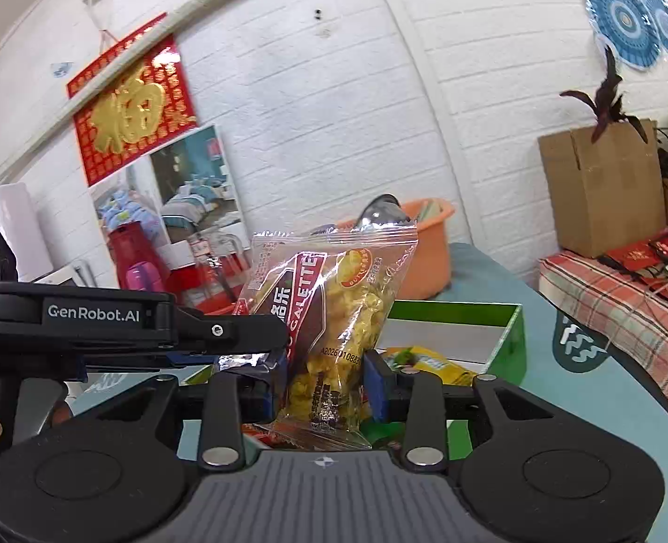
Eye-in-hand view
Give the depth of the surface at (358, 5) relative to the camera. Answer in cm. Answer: 57.6
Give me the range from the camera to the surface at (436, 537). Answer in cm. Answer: 3.7
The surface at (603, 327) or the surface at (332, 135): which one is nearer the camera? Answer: surface at (603, 327)
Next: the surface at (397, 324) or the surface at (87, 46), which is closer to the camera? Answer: surface at (397, 324)
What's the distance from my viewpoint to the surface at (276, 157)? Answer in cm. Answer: 68.6
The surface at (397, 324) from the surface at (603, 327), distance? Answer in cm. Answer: 34.8
